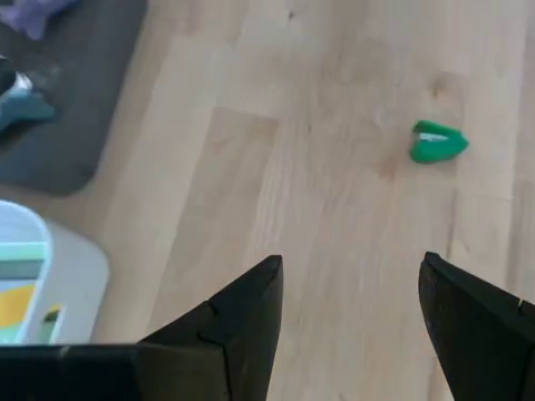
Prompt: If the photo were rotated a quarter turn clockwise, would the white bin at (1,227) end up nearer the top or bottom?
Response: top

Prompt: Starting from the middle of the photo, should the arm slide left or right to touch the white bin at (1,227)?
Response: left

